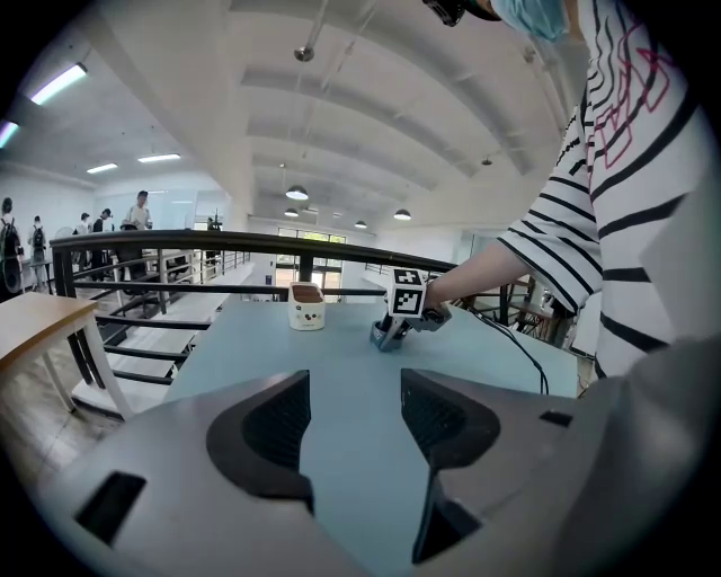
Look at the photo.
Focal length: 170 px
the point at x=312, y=178 observed depth (meters)	4.91
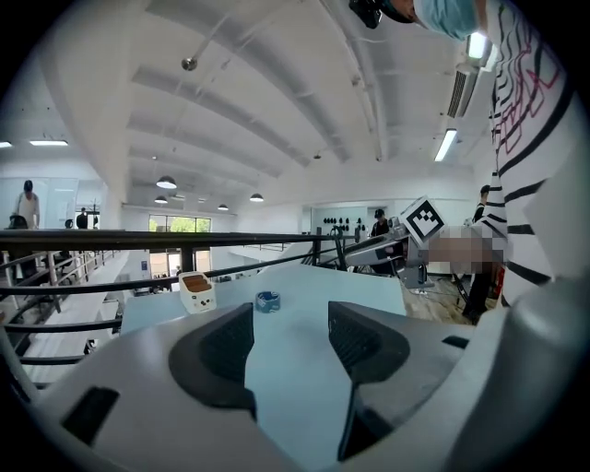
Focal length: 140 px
the point at x=289, y=147 observed depth (meters)	4.20
